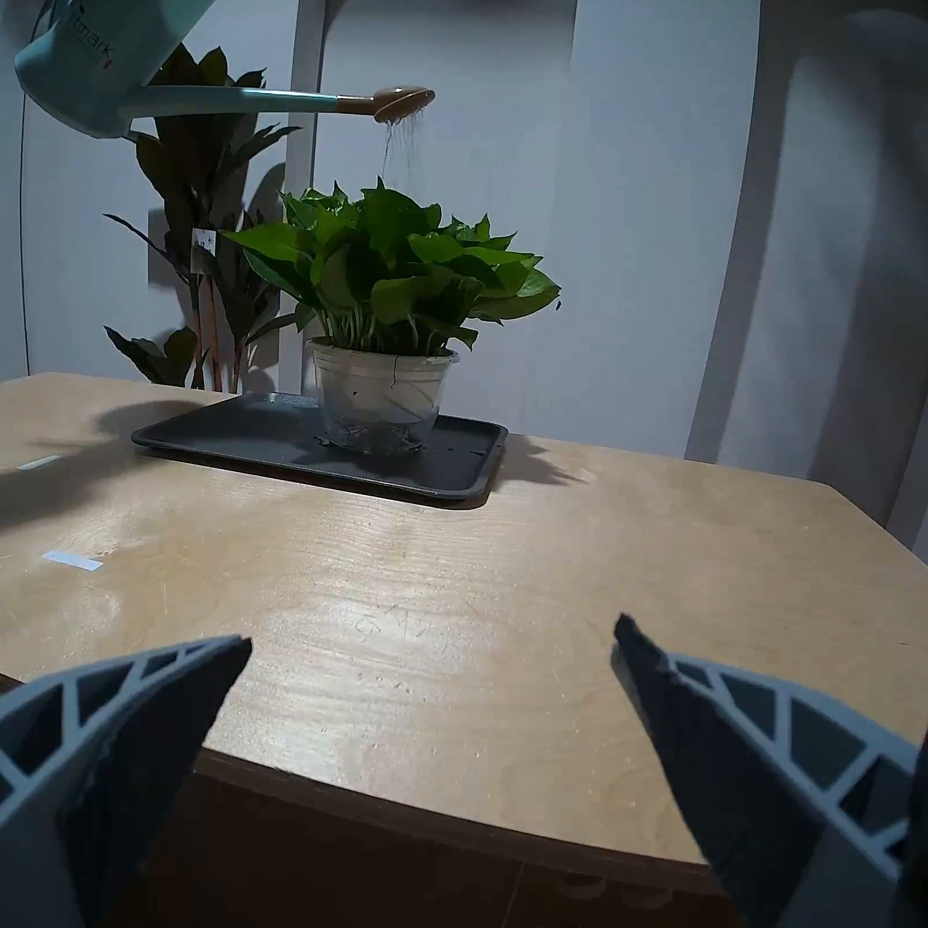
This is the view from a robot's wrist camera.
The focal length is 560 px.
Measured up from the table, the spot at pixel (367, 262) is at 8.0 inches.
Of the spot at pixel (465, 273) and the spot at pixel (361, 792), the spot at pixel (361, 792) is lower.
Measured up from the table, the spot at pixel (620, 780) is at 0.0 inches.
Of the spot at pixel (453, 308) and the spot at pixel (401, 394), the spot at pixel (453, 308) is higher.
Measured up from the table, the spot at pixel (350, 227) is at 9.1 inches.
